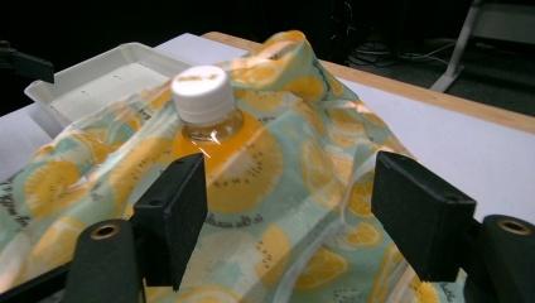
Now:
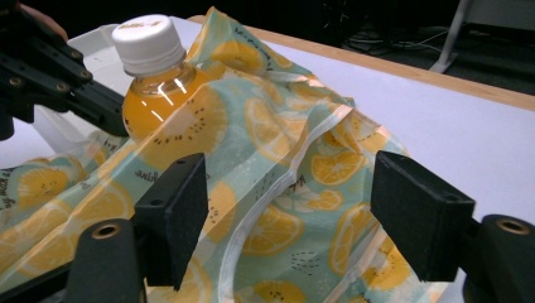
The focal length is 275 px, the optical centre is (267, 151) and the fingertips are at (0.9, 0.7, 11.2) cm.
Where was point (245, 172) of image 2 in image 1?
[298, 216]
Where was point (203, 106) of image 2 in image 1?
[261, 150]
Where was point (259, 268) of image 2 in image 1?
out of view
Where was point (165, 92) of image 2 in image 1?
[219, 139]
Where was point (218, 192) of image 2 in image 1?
[271, 236]
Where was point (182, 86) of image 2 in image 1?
[232, 133]
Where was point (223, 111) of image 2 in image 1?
[280, 155]
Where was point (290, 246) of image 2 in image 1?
[333, 283]
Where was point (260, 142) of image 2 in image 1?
[313, 187]
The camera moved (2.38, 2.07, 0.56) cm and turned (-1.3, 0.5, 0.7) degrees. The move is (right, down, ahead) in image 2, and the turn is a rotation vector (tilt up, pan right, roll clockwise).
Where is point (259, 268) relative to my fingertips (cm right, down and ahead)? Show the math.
Same point in image 1: out of view, so can't triangulate
Depth ≈ 15.4 cm
Right of the camera = (x − centre x) × depth ÷ focal length = (259 − 267) × 15.4 ÷ 275 = -0.4 cm
Down from the camera = (y − centre y) × depth ÷ focal length = (268 − 151) × 15.4 ÷ 275 = 6.6 cm
From the fingertips = (right, down, depth) − fingertips = (-0.4, 6.6, 15.4) − (0.9, 0.7, 11.2) = (-1.3, 5.9, 4.2) cm
Would closing now pinch that exact spot? no
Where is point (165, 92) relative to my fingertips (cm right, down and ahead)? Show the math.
Same point in image 1: (219, 139)
Lens distortion: small
Corrected for the turn = (219, 139) rotated by (1.3, -0.5, -0.7) degrees = (216, 133)
Disparity in x = 216 − 165 = 51 px
Pixels from centre = 216 − 267 = -51 px
Depth = (focal length × move right − pixels from centre × move ahead) ÷ disparity = (275 × 2.38 − (-51) × 0.56) ÷ 51 = (654.5 − (-28.56)) ÷ 51 = 683.06 ÷ 51 = 13.4 cm
Right of the camera = (x − centre x) × depth ÷ focal length = (165 − 267) × 13.4 ÷ 275 = -5.0 cm
Down from the camera = (y − centre y) × depth ÷ focal length = (92 − 151) × 13.4 ÷ 275 = -2.9 cm
From the fingertips = (right, down, depth) − fingertips = (-5.0, -2.9, 13.4) − (0.9, 0.7, 11.2) = (-5.9, -3.6, 2.2) cm
Would closing now pinch that exact spot? no
